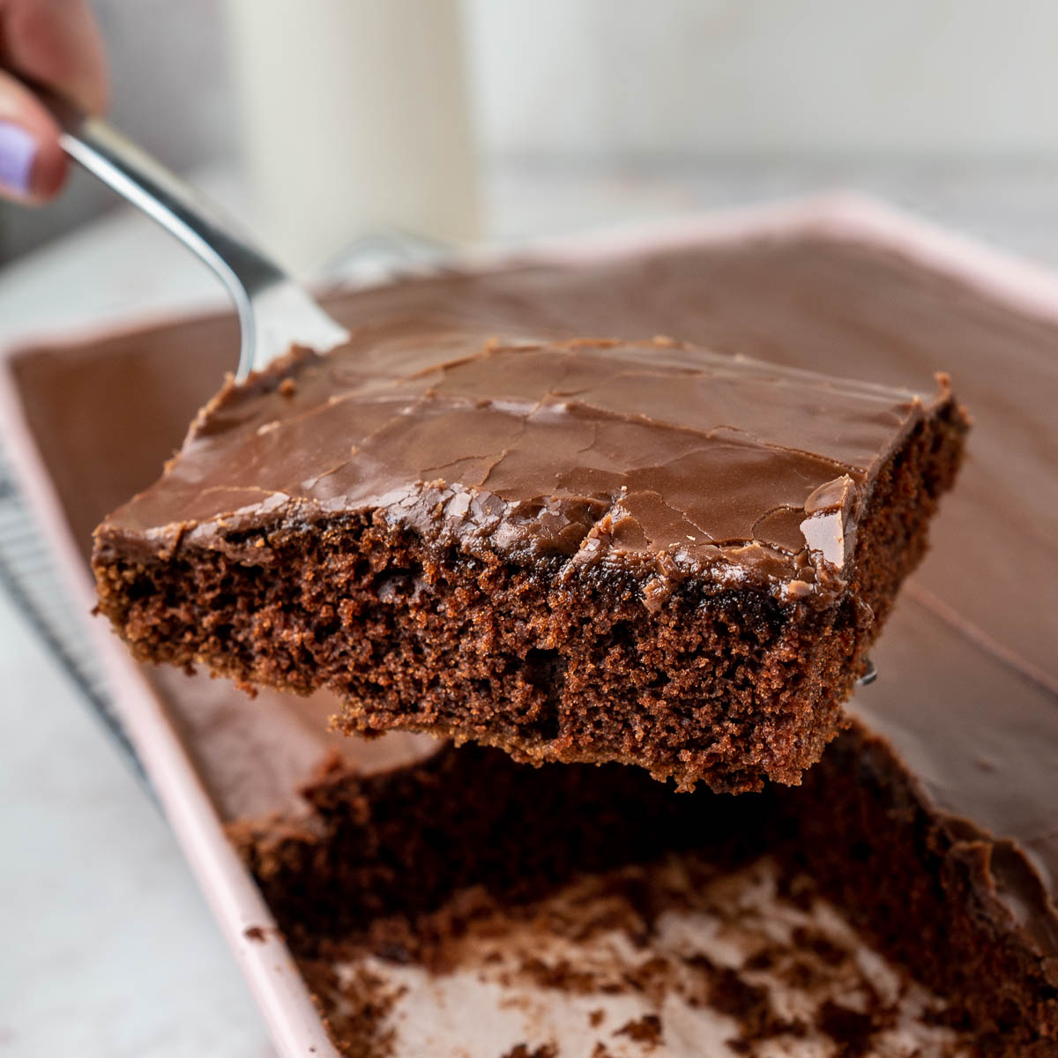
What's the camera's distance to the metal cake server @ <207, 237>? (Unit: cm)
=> 27.9 cm.
